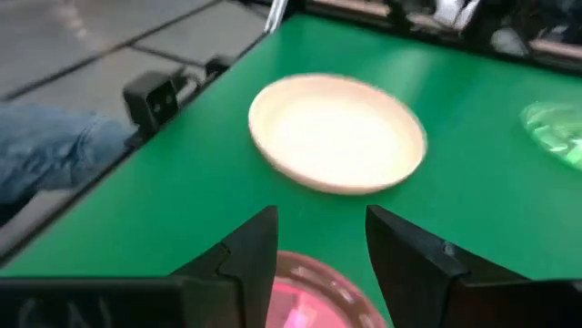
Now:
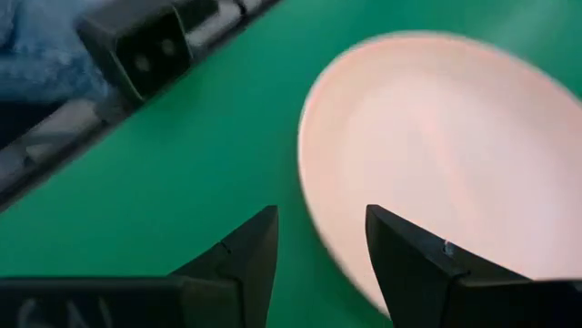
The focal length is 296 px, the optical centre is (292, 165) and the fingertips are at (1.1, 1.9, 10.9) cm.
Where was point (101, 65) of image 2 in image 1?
[133, 112]
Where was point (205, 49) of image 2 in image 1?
[182, 104]
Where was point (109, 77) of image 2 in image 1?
[138, 120]
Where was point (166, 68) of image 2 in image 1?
[166, 112]
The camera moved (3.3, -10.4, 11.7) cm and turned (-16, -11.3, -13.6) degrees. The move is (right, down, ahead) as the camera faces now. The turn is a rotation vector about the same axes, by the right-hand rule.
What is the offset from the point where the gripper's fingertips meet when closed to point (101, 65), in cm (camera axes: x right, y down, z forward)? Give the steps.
In image 1: (133, 112)
Lens distortion: small
Corrected for the turn = (133, 112) rotated by (16, 11.3, 13.6) degrees = (216, -3)
Shift in x = 216 - 101 = 115 px
Pixels from centre = 216 - 292 = -76 px
Depth = (focal length · move right - pixels from centre · move ahead) / shift = (296 · 3.3 - (-76) · 11.7) / 115 = (976.8 - (-889.2)) / 115 = 1866 / 115 = 16.2 cm
Right of the camera ≈ -10.6 cm
Down from the camera ≈ -5.6 cm
Offset = (right, down, depth) - fingertips = (-10.6, -5.6, 16.2) - (1.1, 1.9, 10.9) = (-11.7, -7.5, 5.3) cm
Between the fingers? no
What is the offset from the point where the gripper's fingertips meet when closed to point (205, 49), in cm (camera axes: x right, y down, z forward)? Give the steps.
In image 1: (182, 104)
Lens distortion: small
Corrected for the turn = (182, 104) rotated by (16, 11.3, 13.6) degrees = (264, -4)
Shift in x = 264 - 205 = 59 px
Pixels from centre = 264 - 292 = -28 px
Depth = (focal length · move right - pixels from centre · move ahead) / shift = (296 · 3.3 - (-28) · 11.7) / 59 = (976.8 - (-327.6)) / 59 = 1304.4 / 59 = 22.1 cm
Right of the camera = (x - centre x) · depth / focal length = (205 - 292) · 22.1 / 296 = -6.5 cm
Down from the camera = (y - centre y) · depth / focal length = (49 - 165) · 22.1 / 296 = -8.7 cm
Offset = (right, down, depth) - fingertips = (-6.5, -8.7, 22.1) - (1.1, 1.9, 10.9) = (-7.6, -10.6, 11.2) cm
Between the fingers? no
